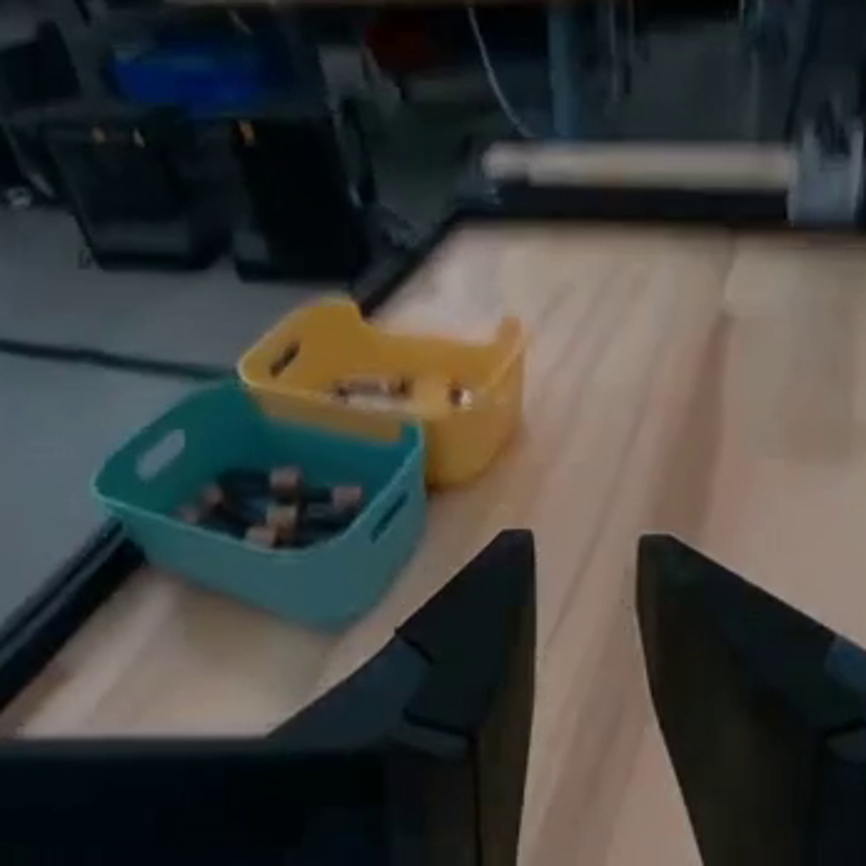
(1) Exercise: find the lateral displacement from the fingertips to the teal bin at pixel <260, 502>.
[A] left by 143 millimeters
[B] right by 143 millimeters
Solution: [A]
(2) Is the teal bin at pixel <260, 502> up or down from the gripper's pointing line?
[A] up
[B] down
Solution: [B]
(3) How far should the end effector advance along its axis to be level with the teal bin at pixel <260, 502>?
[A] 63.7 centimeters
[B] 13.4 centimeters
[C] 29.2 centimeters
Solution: [C]
